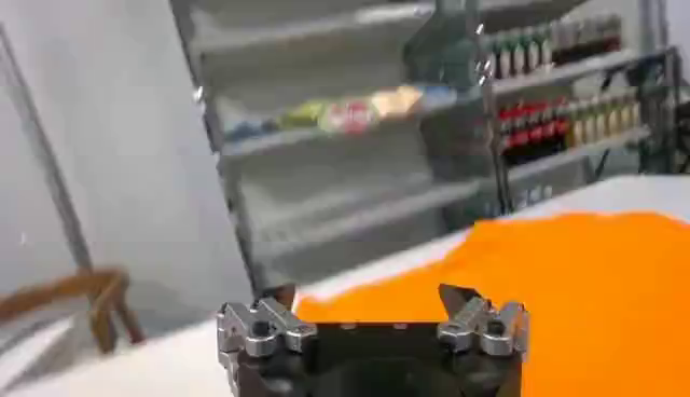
Prompt: What's the straight distance from point 397,62 over to point 125,173?
1. 1.1 m 2. 0.3 m 3. 0.6 m
Response: 1.

Prompt: How far is point 145,58 from where the picture was taken?
1. 1.3 m 2. 0.8 m
Response: 1.

Prompt: how far point 145,58 from point 285,74
1. 0.2 m 2. 0.3 m 3. 0.5 m
Response: 3.

Prompt: Let me know the depth of point 193,158.
1. 0.9 m 2. 1.4 m
Response: 2.

